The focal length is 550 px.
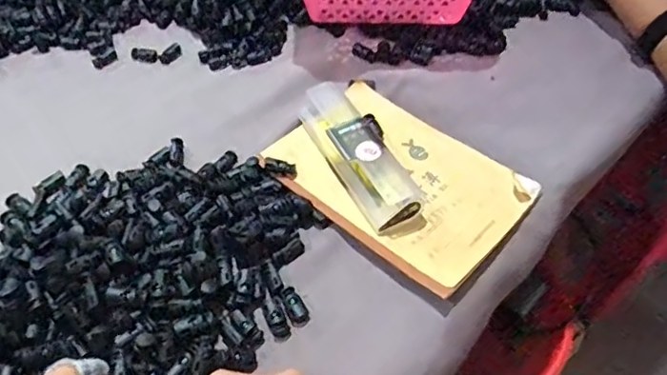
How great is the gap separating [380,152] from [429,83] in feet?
0.490

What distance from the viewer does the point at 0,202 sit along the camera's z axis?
465 millimetres

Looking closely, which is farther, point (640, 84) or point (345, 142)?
point (640, 84)

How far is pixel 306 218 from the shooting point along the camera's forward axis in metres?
0.452

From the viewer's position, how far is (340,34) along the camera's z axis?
1.952 feet

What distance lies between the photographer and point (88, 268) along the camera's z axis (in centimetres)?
38.8

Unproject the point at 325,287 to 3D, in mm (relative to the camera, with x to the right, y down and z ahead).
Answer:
(-6, 78, 421)

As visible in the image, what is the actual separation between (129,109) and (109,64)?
0.259 ft

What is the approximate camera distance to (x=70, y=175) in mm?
483

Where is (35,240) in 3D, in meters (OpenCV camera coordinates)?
(-0.227, 0.040, 0.416)

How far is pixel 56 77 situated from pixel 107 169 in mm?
151

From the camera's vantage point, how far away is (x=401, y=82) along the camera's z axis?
0.548m

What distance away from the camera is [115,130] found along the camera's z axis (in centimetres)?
52.5

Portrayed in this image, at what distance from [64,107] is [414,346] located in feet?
1.327

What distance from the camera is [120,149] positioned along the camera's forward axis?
1.676 ft

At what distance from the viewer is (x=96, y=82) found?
56.6cm

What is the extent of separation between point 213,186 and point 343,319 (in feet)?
0.513

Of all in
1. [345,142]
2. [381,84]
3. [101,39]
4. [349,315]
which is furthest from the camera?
[101,39]

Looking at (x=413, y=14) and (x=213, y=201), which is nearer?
(x=213, y=201)

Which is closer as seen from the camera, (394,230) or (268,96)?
(394,230)

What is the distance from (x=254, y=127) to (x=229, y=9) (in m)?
0.167

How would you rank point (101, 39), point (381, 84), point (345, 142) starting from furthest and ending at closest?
point (101, 39), point (381, 84), point (345, 142)

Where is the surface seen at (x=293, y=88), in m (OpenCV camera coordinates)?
(-0.041, -0.102, 0.558)
